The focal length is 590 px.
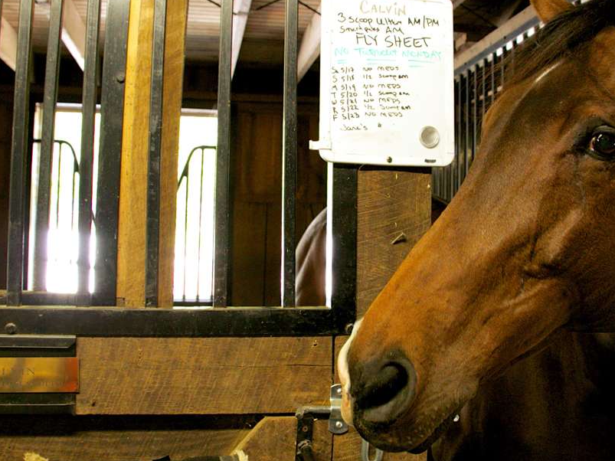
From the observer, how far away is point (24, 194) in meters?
1.10

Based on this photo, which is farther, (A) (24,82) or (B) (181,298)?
(B) (181,298)

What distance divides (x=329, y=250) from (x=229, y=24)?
456mm

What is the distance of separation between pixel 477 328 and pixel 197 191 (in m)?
5.33

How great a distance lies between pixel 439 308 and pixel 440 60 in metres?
0.54

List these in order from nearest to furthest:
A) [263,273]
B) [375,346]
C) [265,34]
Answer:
[375,346], [265,34], [263,273]

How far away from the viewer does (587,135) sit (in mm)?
827

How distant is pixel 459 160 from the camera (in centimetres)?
307

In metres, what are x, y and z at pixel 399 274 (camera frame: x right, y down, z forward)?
(0.13, 0.06, 0.82)

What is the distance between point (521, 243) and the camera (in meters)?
0.81

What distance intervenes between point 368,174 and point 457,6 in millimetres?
2639

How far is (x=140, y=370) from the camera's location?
3.31 ft

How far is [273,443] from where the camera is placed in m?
1.02

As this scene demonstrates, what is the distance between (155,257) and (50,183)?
0.25 metres

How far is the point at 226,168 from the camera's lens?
1091mm

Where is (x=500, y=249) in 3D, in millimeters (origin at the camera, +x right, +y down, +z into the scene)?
(266, 26, 799)

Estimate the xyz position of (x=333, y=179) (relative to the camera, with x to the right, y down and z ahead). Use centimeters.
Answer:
(5, -9, 107)

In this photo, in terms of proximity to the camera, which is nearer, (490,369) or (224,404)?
(490,369)

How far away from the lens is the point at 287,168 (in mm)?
1089

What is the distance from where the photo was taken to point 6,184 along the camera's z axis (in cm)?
538

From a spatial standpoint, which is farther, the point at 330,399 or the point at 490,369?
the point at 330,399

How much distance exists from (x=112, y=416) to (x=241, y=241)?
180 inches

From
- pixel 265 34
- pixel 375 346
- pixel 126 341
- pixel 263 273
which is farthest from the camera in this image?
pixel 263 273
